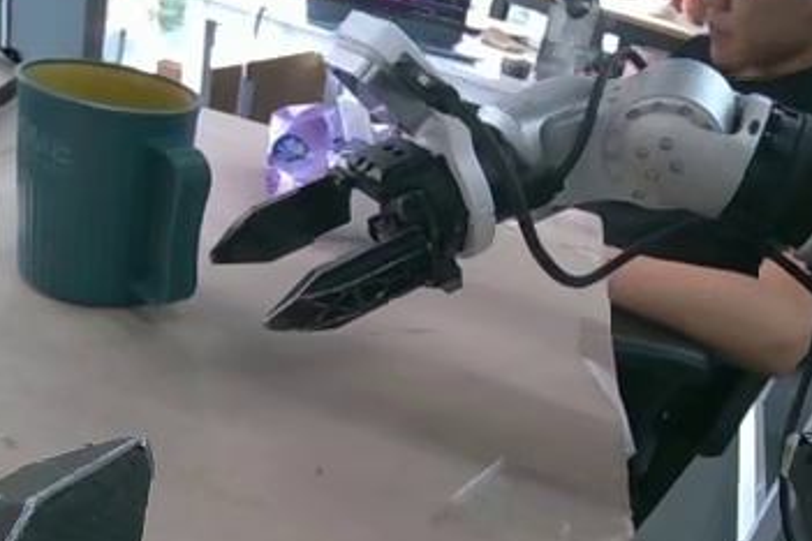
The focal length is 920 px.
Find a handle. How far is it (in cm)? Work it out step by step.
Pixel: (170, 276)
Edge pixels: (168, 301), (182, 147)
Apparent size = sqrt((182 - 168)^2 + (301 - 147)^2) = 155 px
Real size: about 6.9 cm
Depth = focal length * real size / apparent size = 920 * 6.9 / 155 = 41.0 cm
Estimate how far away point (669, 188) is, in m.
0.40
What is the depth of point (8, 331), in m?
0.38
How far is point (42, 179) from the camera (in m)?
0.39
